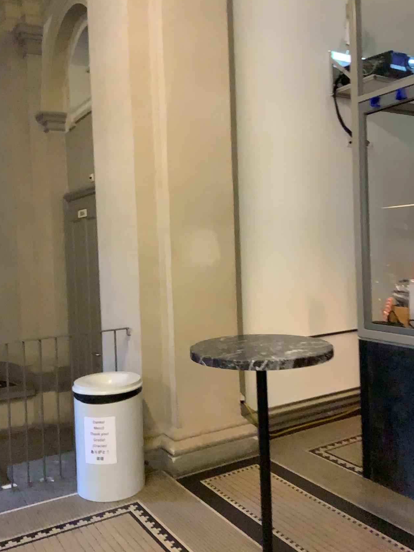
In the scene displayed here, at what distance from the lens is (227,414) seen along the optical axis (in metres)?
3.99

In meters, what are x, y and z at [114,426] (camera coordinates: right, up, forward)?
(-0.58, -0.94, 3.31)

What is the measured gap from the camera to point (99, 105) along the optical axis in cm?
427

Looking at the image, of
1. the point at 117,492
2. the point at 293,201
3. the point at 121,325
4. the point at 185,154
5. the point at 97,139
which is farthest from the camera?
the point at 293,201

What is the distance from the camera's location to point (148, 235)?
3766 mm

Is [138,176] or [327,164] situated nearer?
[138,176]

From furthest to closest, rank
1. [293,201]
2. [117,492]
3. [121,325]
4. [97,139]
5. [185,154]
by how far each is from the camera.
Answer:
[293,201] > [97,139] > [121,325] > [185,154] > [117,492]

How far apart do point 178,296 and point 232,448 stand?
3.95 ft

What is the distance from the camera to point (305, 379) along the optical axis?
4.63 meters

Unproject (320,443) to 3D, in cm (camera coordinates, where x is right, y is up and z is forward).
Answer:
(89, -132, 416)

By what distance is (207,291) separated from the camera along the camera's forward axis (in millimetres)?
3861

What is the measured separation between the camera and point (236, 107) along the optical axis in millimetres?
4276

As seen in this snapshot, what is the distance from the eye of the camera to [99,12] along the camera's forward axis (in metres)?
4.15

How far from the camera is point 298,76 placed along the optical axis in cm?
466

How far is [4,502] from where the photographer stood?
333cm

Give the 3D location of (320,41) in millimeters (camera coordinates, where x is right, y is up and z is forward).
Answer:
(1060, 2191, 4848)

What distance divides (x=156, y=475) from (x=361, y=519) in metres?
1.36

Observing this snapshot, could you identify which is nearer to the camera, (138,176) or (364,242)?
(364,242)

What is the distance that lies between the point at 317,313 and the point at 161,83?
2.46 meters

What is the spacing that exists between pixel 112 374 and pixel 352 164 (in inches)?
110

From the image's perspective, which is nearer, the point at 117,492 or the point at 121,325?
the point at 117,492

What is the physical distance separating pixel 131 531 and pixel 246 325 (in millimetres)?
1921

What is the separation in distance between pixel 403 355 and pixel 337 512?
99 centimetres
